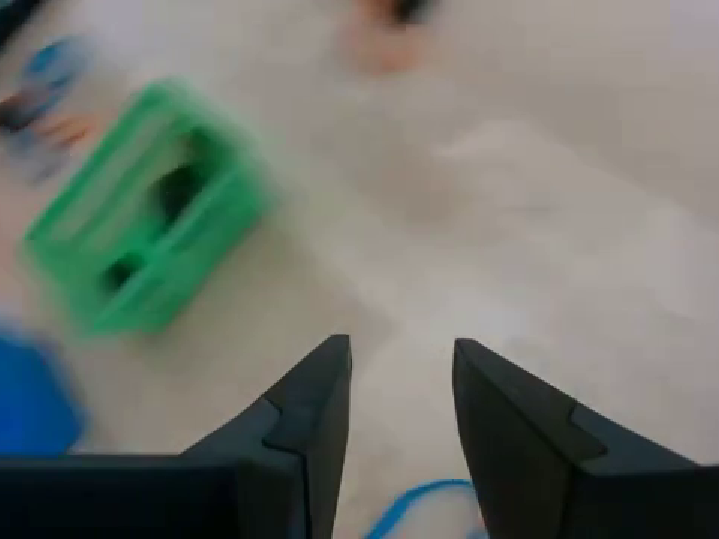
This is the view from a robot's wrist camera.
**Question:** the green basket how wide
I need it in inches. Round it.
**Answer:** 6in

**Question:** camera to the green basket distance pls
I need it in inches. Round it.
**Answer:** 15in

